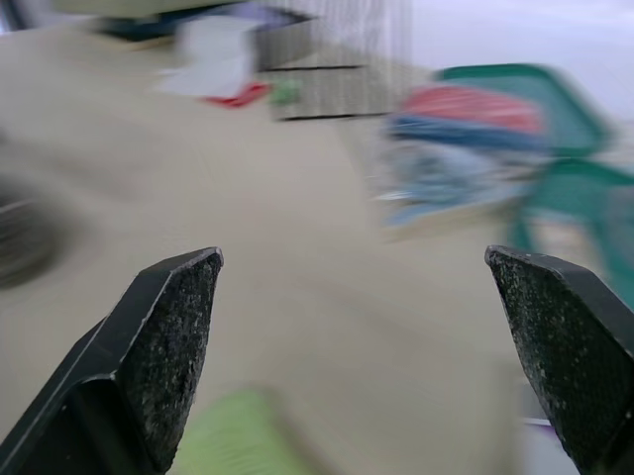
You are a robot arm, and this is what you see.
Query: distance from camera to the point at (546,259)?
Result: 83 millimetres
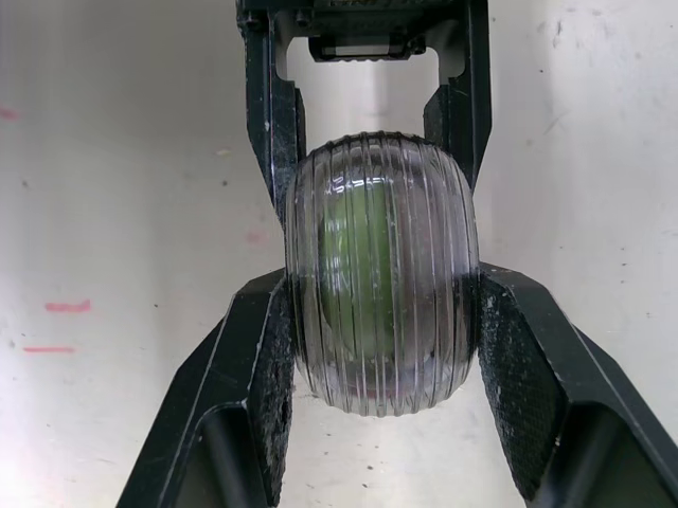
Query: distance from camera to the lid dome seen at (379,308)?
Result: 84 millimetres
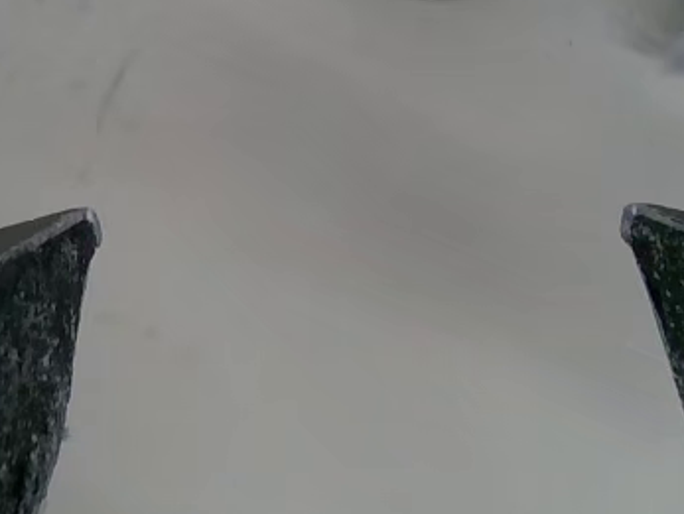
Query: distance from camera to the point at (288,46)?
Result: 182 millimetres
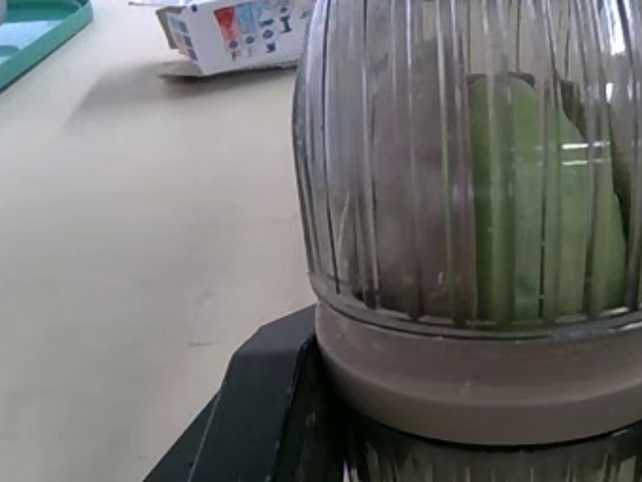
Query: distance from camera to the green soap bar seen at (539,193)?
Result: 61 millimetres
